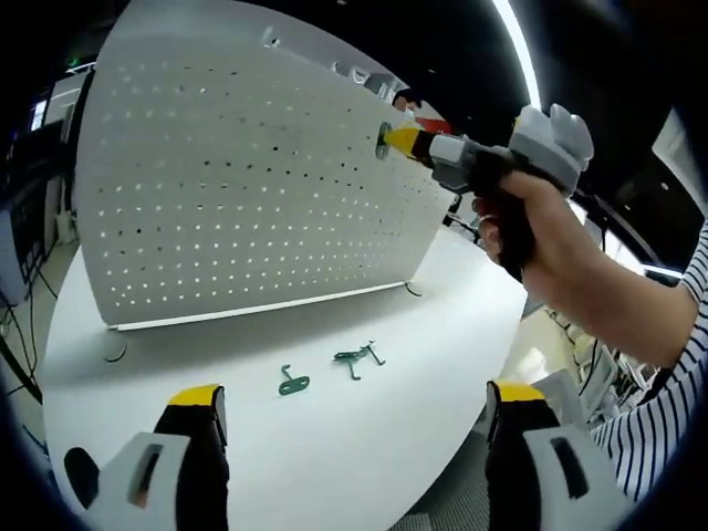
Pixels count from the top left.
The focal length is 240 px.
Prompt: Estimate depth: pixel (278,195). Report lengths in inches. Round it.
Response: The camera is 11 inches from pixel (278,195).

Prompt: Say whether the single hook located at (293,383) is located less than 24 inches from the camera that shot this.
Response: Yep

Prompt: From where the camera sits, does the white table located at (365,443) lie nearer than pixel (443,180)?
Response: Nope

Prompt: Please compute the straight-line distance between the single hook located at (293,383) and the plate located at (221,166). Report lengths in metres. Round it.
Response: Roughly 0.27 metres.

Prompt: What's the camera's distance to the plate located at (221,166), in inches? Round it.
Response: I'd estimate 8 inches.

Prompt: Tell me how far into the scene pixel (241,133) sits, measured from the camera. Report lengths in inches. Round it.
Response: 8 inches, roughly.

